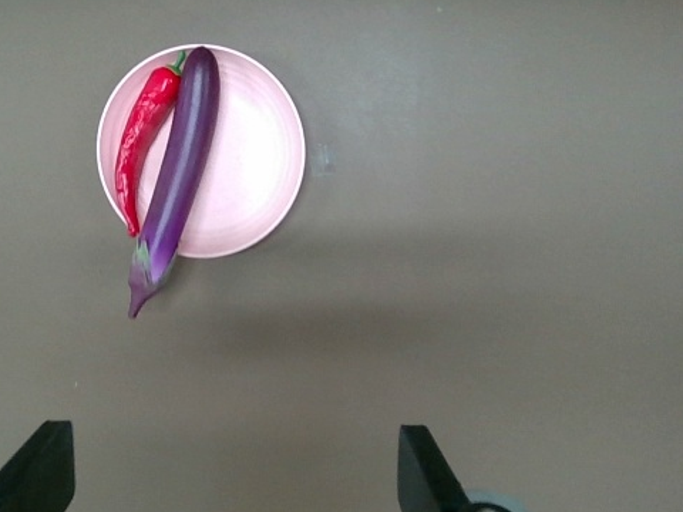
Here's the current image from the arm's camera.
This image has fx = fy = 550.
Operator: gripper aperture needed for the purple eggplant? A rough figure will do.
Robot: 36 millimeters
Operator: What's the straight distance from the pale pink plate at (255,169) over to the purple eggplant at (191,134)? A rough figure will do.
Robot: 73 millimeters
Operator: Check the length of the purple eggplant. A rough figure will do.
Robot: 236 millimeters
